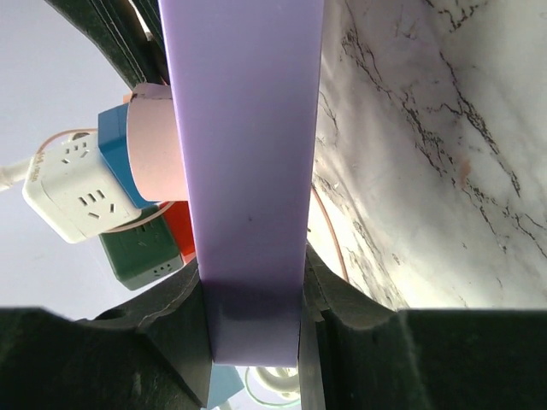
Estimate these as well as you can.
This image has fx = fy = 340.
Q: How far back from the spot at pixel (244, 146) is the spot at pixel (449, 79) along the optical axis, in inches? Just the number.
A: 0.8
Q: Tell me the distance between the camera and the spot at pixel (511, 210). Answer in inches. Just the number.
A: 4.0
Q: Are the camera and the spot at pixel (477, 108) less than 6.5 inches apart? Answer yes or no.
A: Yes.
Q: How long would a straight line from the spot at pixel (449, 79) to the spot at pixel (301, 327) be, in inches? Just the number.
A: 3.5
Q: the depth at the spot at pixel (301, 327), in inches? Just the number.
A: 4.3
